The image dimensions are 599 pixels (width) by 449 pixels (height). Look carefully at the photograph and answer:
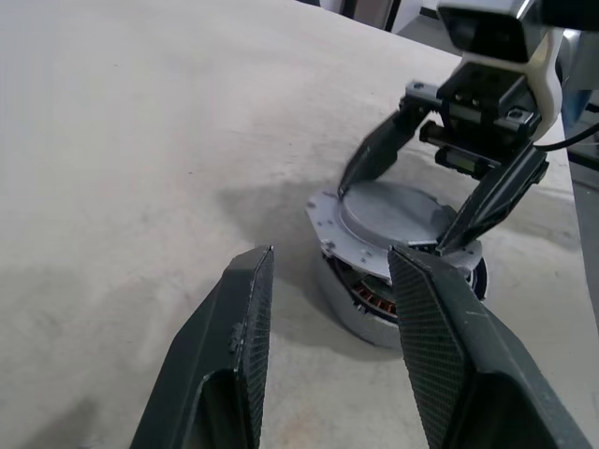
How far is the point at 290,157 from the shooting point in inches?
12.19

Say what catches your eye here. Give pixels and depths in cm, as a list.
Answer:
- motor housing (375, 304): 18.2 cm

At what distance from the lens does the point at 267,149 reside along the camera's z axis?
0.31 meters

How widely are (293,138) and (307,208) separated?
144 mm

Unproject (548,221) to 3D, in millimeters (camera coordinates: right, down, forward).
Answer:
(216, -7, 317)

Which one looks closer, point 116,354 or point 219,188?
point 116,354

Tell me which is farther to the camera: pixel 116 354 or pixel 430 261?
pixel 116 354

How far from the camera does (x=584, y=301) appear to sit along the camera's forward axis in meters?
0.26

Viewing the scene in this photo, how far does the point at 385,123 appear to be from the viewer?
0.750 feet

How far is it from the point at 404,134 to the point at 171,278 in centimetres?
16.6

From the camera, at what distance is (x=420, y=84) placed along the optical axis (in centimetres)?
22.2

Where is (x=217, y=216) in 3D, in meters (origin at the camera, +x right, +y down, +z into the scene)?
(-0.055, -0.009, 0.246)

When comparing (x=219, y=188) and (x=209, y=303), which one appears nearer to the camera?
(x=209, y=303)

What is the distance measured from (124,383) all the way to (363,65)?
47.2 centimetres

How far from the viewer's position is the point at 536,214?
1.052 ft

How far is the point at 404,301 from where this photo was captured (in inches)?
3.70

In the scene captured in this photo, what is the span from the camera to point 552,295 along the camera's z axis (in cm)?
25.4

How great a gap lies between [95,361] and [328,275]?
0.12m
